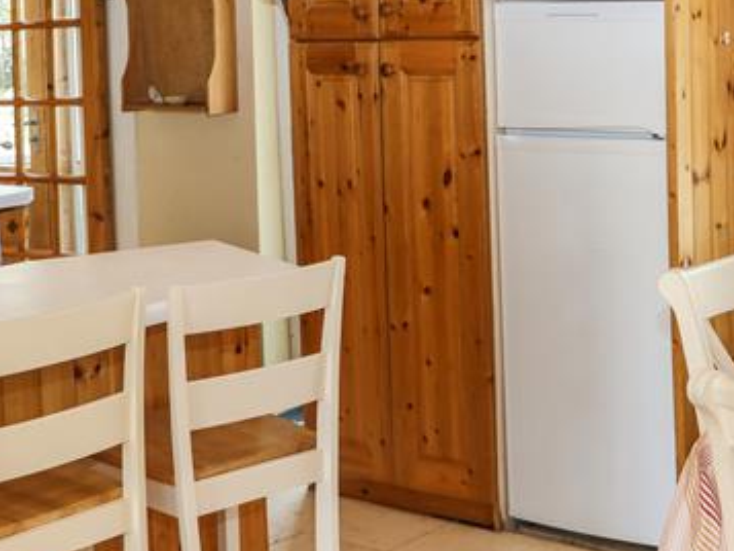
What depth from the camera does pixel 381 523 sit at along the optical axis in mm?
4971

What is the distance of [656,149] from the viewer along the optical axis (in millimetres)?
4404

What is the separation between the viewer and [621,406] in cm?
460

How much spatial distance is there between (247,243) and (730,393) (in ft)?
13.6

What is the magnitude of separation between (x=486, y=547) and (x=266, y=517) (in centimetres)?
86

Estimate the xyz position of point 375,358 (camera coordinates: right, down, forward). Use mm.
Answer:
(25, 241, 5075)

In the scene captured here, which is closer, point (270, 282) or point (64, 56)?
point (270, 282)

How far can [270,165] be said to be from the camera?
6259mm

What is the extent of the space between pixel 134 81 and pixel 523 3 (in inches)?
87.1

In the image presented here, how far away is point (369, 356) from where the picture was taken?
16.7 feet

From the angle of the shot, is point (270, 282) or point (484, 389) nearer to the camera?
point (270, 282)

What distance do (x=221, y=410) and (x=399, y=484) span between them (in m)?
1.84

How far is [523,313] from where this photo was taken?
4.76m

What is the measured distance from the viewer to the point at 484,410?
485 cm

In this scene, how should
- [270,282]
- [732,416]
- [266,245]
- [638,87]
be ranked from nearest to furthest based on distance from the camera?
[732,416] → [270,282] → [638,87] → [266,245]

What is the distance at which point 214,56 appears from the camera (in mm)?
6173

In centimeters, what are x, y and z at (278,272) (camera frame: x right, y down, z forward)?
(-18, -1, 371)

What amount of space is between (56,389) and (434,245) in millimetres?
1494

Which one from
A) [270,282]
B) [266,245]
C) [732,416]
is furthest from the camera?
[266,245]

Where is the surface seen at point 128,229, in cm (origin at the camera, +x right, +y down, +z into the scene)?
(-89, -17, 665)

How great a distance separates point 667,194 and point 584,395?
0.61m

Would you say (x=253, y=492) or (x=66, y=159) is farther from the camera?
(x=66, y=159)

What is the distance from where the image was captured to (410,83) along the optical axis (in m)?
4.87
